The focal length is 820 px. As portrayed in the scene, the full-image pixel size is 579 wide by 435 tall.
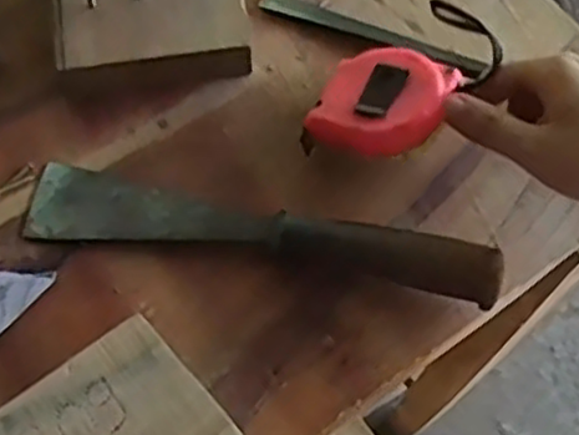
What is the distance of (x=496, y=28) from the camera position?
0.52m

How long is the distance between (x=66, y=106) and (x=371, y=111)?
179 mm

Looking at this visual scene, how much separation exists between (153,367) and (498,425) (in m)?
1.02

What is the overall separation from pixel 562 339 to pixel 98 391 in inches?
44.28

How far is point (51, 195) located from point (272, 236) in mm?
124

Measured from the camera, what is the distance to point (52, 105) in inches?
18.80

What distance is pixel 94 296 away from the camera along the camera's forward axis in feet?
1.41

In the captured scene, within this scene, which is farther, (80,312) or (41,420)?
(80,312)

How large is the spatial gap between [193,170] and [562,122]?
0.20 m

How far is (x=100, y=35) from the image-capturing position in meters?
0.46

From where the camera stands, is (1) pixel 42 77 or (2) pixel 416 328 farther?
(1) pixel 42 77

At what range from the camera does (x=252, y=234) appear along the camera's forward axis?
427 mm

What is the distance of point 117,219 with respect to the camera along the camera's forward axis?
1.447ft

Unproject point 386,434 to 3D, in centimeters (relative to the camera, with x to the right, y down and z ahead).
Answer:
(14.5, 32.4, 123.0)

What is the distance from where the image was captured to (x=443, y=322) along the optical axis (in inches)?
16.77

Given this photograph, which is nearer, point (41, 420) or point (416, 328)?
point (41, 420)

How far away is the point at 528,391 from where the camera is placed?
1.33 meters

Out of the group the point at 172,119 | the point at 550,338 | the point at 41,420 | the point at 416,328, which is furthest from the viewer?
the point at 550,338

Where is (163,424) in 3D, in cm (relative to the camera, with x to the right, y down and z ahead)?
(-5.9, 9.6, 38.0)

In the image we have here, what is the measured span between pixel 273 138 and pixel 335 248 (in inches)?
3.30

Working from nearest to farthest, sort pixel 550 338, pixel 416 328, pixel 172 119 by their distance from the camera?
pixel 416 328 → pixel 172 119 → pixel 550 338

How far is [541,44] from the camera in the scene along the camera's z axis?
1.662 ft

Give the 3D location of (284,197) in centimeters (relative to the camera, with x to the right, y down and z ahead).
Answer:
(-0.3, -1.1, 45.7)
